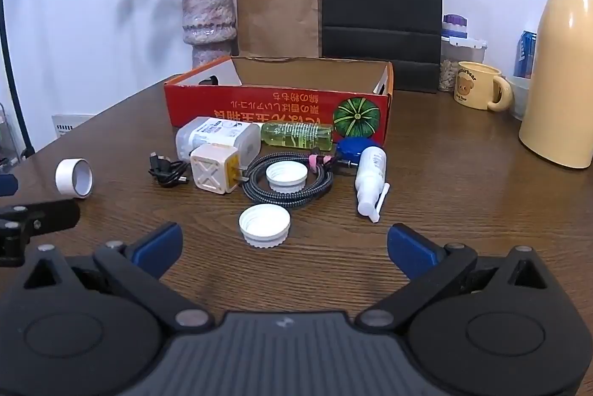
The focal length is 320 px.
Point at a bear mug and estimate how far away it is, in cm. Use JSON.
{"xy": [476, 85], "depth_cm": 51.3}
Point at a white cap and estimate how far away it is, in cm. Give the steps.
Position in the image: (265, 224)
Endpoints: (239, 225), (289, 225)
Span in the image = 289 − 239 = 50 px
True span ≈ 4.0 cm
Distance from the camera = focal length × true span ÷ span in the image = 320 × 4.0 ÷ 50 = 25.6 cm
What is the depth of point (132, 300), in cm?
6.2
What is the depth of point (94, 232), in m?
0.256
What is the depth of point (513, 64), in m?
0.637
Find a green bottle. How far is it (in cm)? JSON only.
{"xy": [286, 134], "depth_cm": 38.8}
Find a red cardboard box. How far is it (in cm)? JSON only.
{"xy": [347, 94], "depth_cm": 37.2}
